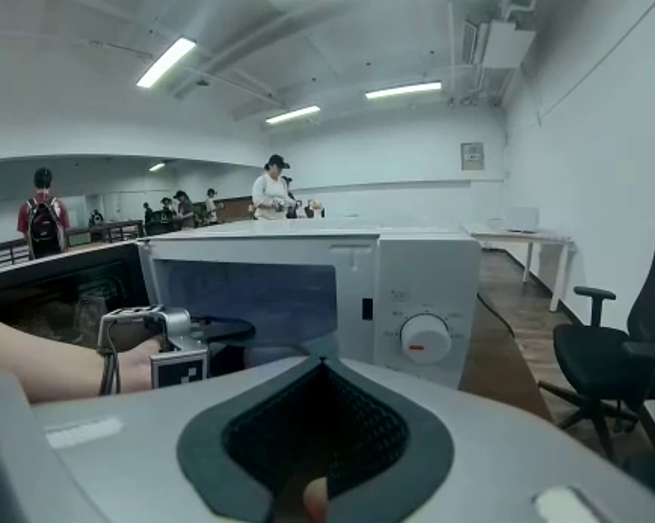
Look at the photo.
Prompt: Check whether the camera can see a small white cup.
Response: No

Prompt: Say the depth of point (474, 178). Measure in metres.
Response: Approx. 3.61 m

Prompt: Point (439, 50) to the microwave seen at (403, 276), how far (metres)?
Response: Approx. 4.03 m

